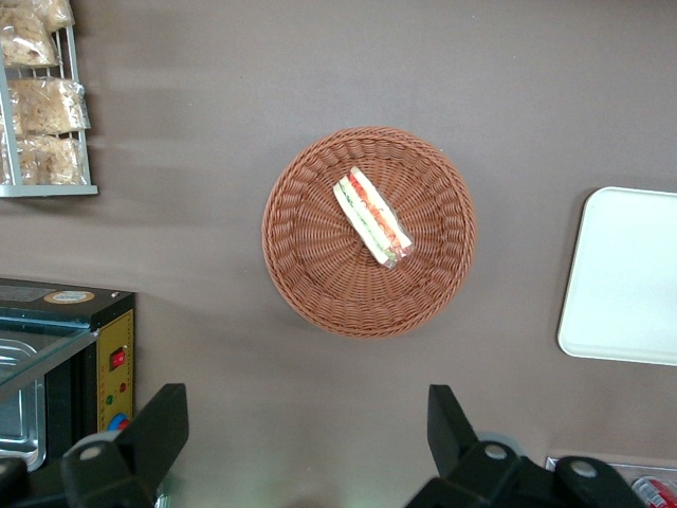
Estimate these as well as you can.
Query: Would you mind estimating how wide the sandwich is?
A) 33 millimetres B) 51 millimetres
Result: B
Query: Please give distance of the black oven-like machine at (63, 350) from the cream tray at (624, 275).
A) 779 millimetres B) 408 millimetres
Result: A
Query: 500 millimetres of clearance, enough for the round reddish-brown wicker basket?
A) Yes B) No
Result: A
